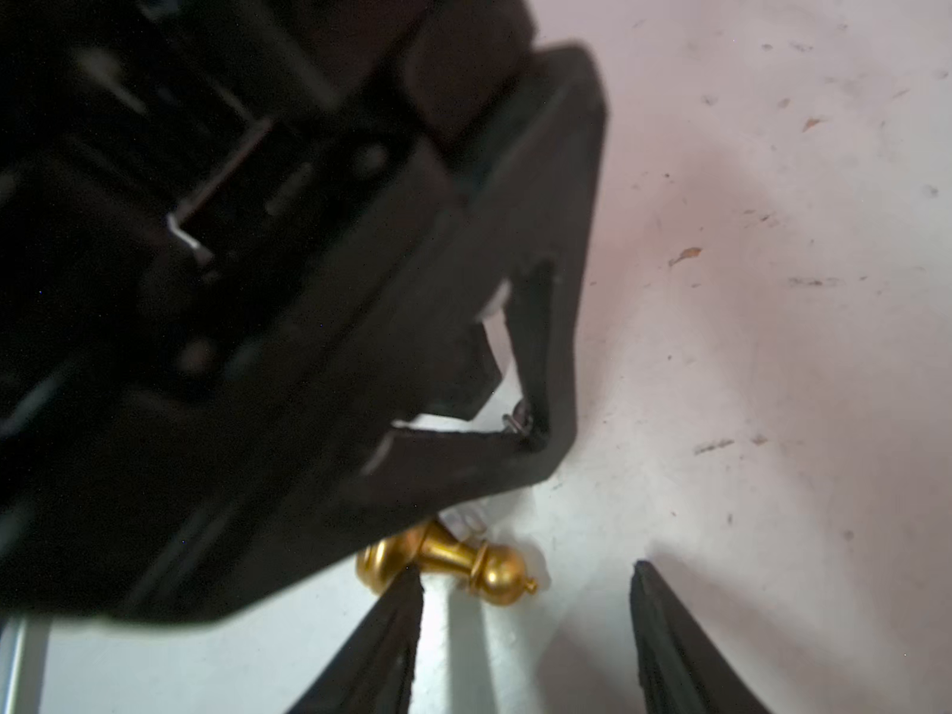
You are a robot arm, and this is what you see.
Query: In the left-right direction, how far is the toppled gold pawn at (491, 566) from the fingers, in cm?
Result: 1.1 cm to the left
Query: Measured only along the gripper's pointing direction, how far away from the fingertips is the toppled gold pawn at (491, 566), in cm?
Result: 0.7 cm
